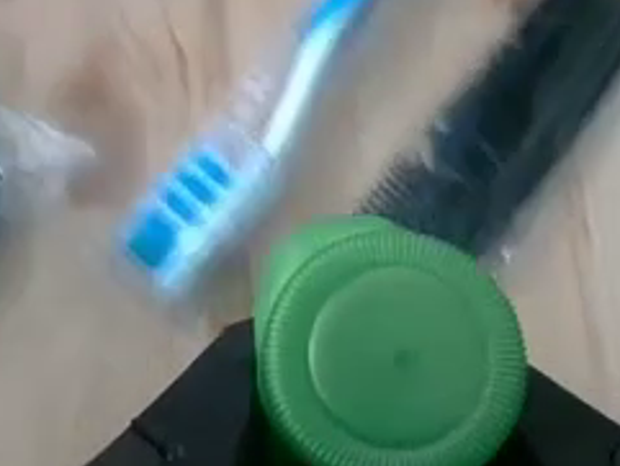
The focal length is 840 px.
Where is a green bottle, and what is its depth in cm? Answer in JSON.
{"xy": [387, 330], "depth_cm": 7.5}
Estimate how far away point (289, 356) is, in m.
0.075
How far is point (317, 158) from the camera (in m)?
0.195
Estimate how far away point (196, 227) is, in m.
0.174
